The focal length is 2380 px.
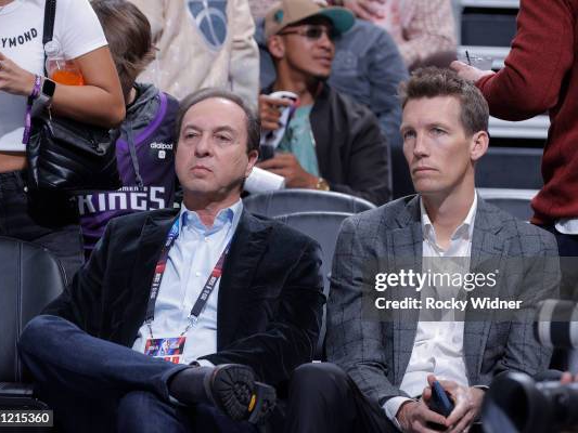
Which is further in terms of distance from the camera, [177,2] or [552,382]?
[177,2]

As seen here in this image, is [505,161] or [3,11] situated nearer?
[3,11]

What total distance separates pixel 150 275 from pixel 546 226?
1.13 metres

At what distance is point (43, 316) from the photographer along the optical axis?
21.8 feet

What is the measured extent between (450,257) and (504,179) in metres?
5.28

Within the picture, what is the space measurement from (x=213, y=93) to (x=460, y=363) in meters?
1.41

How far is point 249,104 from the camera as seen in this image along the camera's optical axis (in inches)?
287

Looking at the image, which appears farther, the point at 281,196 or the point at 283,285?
the point at 281,196

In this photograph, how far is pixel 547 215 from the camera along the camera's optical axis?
6.50 meters

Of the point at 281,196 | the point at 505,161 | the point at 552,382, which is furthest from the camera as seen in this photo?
the point at 505,161

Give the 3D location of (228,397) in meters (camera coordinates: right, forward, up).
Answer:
(-0.14, 5.52, -0.42)

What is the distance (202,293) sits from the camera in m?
6.63

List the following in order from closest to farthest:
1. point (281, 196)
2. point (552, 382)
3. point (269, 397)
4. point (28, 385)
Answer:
point (552, 382) < point (269, 397) < point (28, 385) < point (281, 196)

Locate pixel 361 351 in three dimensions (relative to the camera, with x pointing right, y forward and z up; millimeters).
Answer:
(195, 6379, -362)

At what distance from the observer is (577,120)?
6270mm

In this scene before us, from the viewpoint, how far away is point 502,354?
6.36 m

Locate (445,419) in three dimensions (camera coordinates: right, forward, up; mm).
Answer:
(384, 5843, -500)

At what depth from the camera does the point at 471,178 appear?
6.69 meters

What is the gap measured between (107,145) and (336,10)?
3.64m

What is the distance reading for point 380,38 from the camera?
11.1 metres

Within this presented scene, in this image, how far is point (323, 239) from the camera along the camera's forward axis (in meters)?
8.03

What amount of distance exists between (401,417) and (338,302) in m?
0.69

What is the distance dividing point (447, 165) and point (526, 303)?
0.47 m
